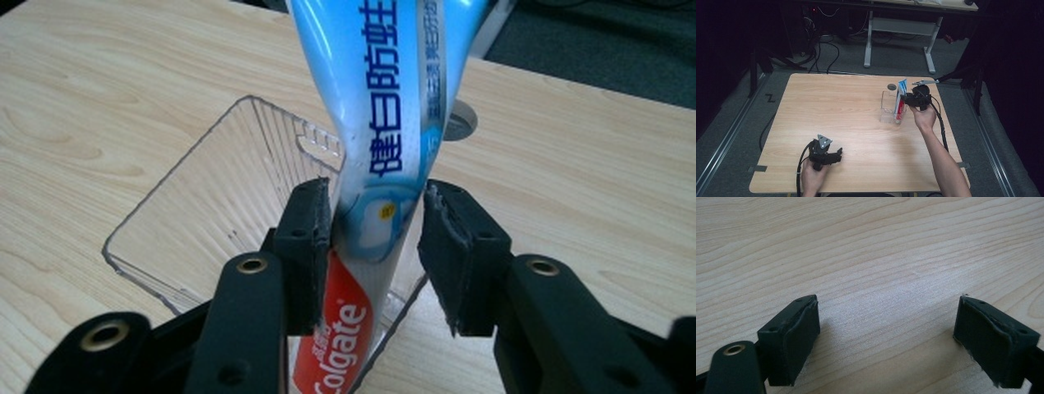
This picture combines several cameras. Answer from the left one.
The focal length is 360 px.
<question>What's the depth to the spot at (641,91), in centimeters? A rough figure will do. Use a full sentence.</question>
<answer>From where the picture was taken, the spot at (641,91) is about 114 cm away.</answer>
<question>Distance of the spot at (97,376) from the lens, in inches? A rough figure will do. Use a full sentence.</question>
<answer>The spot at (97,376) is at a depth of 2 in.</answer>
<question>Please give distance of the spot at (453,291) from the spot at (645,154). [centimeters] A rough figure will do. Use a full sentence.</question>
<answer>Taking depth into account, the spot at (453,291) and the spot at (645,154) are 28 cm apart.</answer>
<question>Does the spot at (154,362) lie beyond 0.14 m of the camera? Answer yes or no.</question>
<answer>No.</answer>
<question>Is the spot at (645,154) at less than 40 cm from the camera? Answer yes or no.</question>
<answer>Yes.</answer>
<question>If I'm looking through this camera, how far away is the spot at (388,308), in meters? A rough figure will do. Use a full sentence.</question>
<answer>Seen from the camera, the spot at (388,308) lies at a depth of 0.22 m.</answer>
